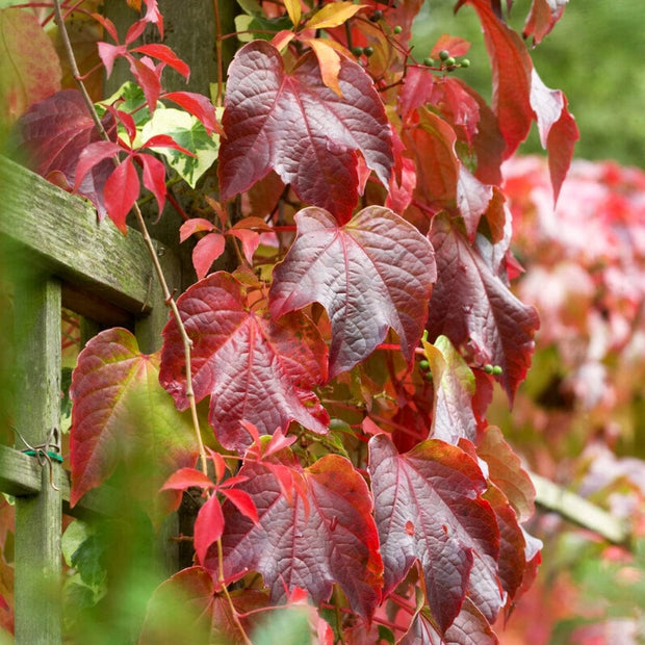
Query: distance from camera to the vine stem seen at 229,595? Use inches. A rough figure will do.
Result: Around 48 in
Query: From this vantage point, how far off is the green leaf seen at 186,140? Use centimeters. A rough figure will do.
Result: Around 135 cm
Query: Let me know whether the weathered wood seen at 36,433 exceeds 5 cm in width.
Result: No
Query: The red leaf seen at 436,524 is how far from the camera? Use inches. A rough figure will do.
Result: Around 51 in
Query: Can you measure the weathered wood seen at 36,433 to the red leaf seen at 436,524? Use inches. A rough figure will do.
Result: Around 13 in
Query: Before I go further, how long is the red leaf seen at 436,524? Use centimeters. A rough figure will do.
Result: Around 18 cm
